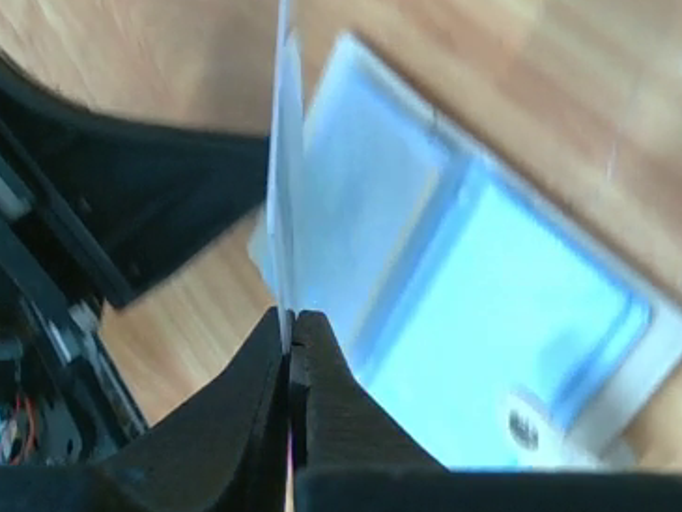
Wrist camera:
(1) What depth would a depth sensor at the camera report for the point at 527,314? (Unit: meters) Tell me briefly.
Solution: Close to 0.244 metres.
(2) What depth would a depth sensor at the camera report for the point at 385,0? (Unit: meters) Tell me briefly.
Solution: Close to 0.278 metres.
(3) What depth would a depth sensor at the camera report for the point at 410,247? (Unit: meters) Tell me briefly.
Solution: Close to 0.270 metres.
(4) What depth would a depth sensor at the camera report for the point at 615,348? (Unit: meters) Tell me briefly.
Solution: Close to 0.224 metres.
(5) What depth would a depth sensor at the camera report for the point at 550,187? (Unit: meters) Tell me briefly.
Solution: Close to 0.239 metres.
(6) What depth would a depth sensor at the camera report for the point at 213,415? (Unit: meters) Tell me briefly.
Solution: Close to 0.092 metres.
